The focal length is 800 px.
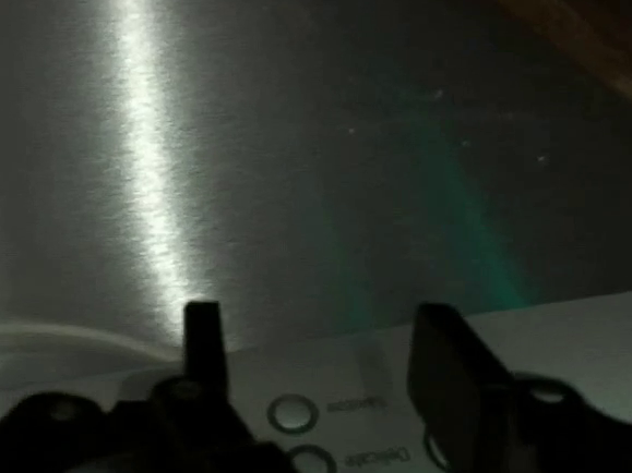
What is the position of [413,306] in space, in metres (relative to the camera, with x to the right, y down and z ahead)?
(0.031, 0.023, 0.270)

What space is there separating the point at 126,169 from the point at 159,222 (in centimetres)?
4.6

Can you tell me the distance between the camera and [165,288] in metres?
0.279

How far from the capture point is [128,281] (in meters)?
0.282

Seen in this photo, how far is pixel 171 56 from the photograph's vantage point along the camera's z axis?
1.442 feet

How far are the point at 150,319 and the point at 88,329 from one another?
0.021 meters

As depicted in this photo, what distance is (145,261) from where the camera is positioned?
0.954ft

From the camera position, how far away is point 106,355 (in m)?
0.253

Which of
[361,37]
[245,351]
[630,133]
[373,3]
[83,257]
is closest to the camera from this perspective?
[245,351]

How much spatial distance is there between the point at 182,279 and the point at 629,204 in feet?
0.532

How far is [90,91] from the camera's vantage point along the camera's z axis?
0.411 m

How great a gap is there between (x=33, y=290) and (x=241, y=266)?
77 mm

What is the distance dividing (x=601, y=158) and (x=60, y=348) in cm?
22.0

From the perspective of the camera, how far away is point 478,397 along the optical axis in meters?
0.139

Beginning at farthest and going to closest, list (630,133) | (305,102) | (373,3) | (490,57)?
(373,3), (490,57), (305,102), (630,133)

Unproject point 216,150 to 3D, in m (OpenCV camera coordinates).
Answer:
(-0.044, -0.038, 0.354)

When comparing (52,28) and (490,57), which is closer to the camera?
(490,57)

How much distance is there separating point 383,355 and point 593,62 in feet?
0.883

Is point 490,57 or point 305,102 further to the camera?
point 490,57

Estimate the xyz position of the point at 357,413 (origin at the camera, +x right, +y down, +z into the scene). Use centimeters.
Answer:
(1.0, 4.7, 21.4)

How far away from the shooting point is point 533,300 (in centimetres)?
27.2

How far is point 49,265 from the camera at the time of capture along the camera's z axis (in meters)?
0.291
